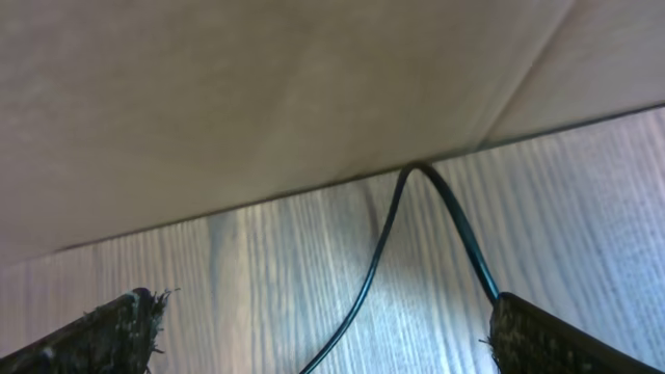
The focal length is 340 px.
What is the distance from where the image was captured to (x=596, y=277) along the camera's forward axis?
207 millimetres

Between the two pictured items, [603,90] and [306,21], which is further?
[603,90]

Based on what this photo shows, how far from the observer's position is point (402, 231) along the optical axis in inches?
9.56

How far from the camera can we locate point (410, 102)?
159 millimetres

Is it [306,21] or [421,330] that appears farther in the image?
[421,330]

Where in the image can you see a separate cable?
(460,231)

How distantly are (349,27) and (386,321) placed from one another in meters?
0.198

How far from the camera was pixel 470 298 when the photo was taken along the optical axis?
225 mm

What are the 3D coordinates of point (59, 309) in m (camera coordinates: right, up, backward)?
(-0.258, -0.119, -0.319)

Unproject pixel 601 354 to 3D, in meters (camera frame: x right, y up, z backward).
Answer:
(0.049, -0.031, -0.061)

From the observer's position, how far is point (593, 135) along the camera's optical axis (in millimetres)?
220

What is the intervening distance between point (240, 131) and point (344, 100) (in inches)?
2.03

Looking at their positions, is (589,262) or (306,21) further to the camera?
(589,262)

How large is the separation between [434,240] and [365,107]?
12.3 cm

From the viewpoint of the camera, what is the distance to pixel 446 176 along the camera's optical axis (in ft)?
0.790

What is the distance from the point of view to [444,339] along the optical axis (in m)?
0.225

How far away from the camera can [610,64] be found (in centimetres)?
15.4

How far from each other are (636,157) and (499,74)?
0.455 feet
